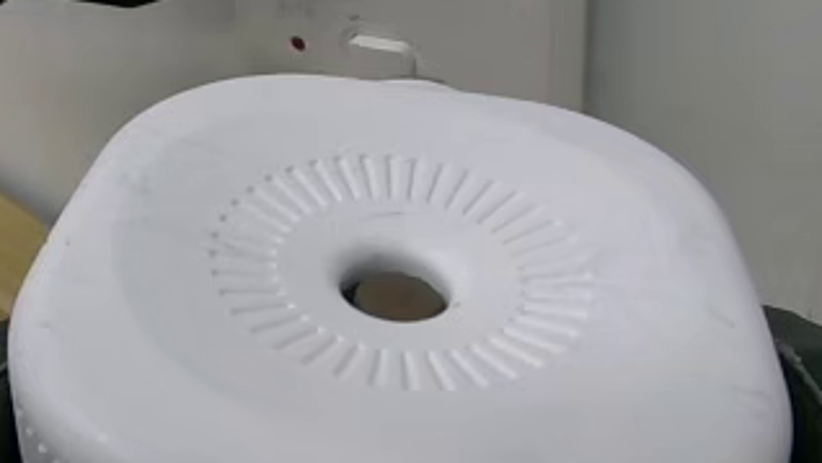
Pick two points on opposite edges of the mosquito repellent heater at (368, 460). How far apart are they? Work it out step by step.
Actual size ≈ 5.3 cm
Endpoints: (21, 460), (789, 460)
Size in pixels = 789 − 21 = 768 px
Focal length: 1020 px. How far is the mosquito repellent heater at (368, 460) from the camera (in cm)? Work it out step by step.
Distance from the camera = focal length × actual size ÷ size in pixels = 1020 × 5.3 ÷ 768 = 7.0 cm
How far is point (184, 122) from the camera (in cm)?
9.5
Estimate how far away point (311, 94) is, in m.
0.101
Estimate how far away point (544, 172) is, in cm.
9.3
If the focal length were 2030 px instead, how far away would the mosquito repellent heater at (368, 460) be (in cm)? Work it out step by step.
Distance from the camera = focal length × actual size ÷ size in pixels = 2030 × 5.3 ÷ 768 = 14.0 cm
